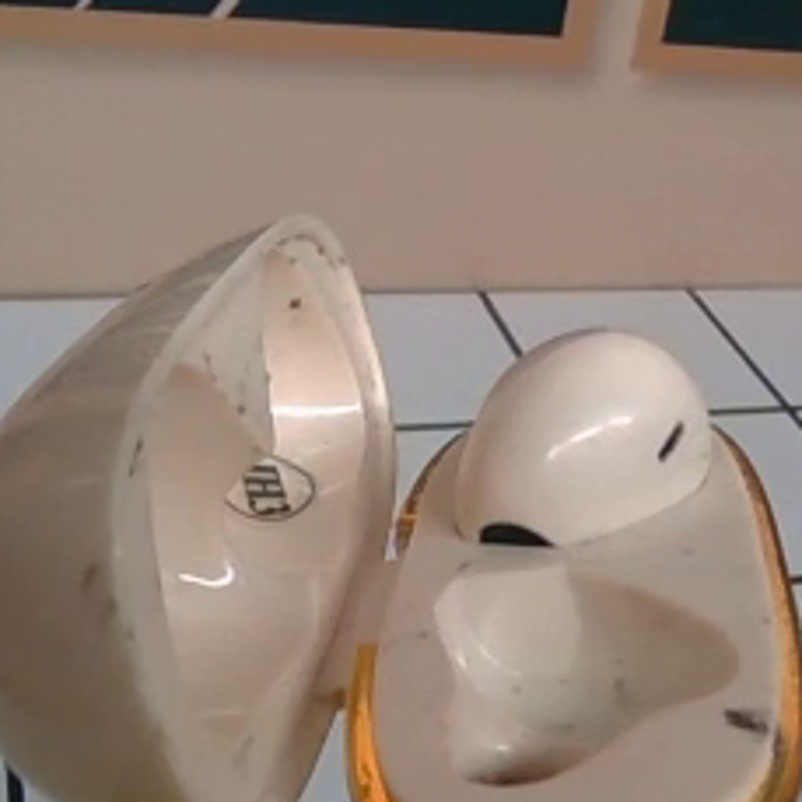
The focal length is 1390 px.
I'd like to know the width of the cream earbud at [590, 439].
(a) 2.9cm
(b) 1.5cm
(c) 5.4cm
Answer: (b) 1.5cm
What's the distance between the lid at [152, 705] and the cream charging case at [579, 719]? (Unit: centimetres)
Answer: 2.2cm
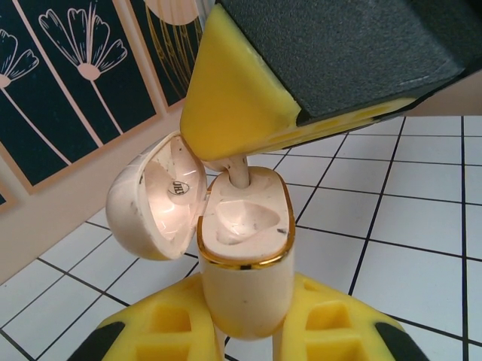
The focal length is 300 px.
I'd like to know the width of the lid at [156, 197]. (Unit: centimetres)
Answer: 3.1cm
